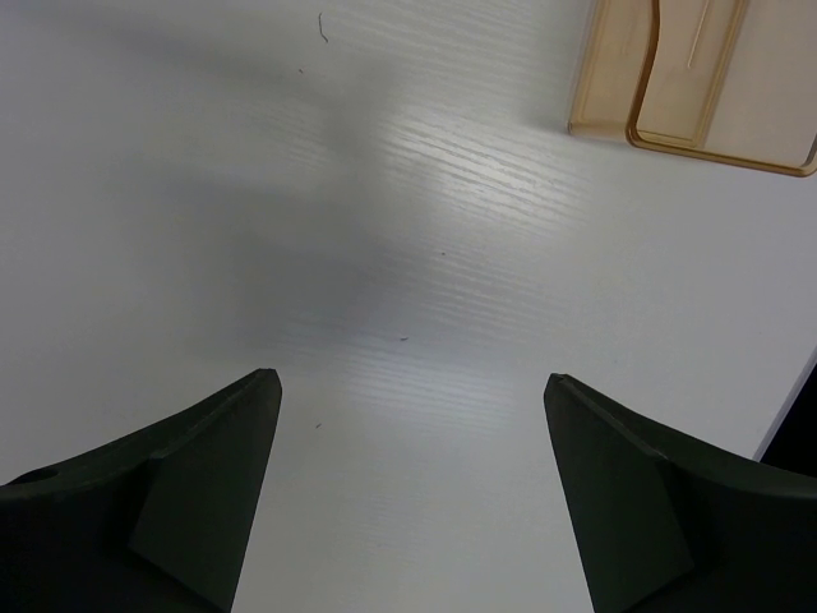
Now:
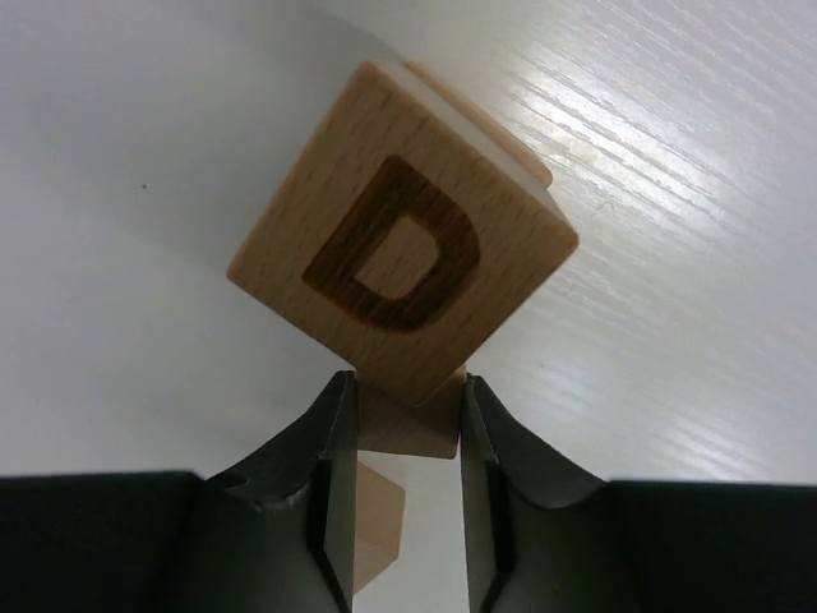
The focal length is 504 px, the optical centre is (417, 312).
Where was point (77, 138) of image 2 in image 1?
out of view
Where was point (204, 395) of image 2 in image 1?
out of view
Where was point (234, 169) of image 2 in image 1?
out of view
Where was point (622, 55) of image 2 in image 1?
out of view
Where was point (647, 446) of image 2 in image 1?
out of view
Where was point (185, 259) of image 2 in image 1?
out of view
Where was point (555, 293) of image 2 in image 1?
out of view
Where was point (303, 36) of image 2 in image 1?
out of view
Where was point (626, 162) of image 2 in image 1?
out of view
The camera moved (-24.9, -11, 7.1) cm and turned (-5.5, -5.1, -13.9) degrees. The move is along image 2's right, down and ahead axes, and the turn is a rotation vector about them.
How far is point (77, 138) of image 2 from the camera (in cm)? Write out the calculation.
Match in image 1: out of view, so can't triangulate
Depth by eye ≈ 13.9 cm
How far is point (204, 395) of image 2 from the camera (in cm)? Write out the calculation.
Match in image 1: out of view, so can't triangulate
Depth by eye ≈ 17.5 cm
